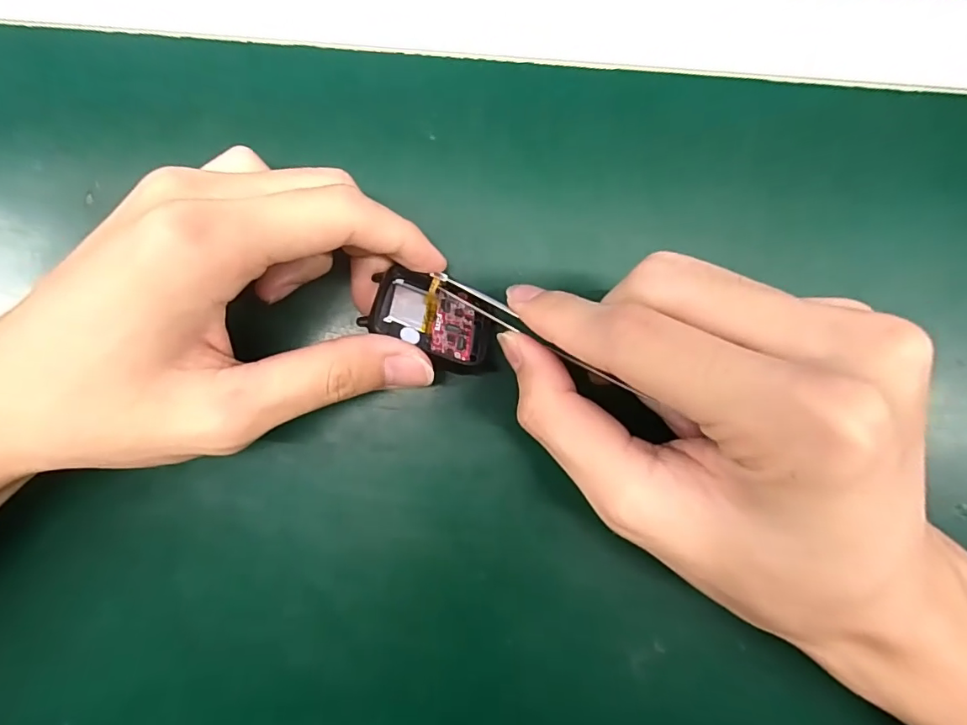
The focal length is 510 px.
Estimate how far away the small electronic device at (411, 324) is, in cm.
18.2
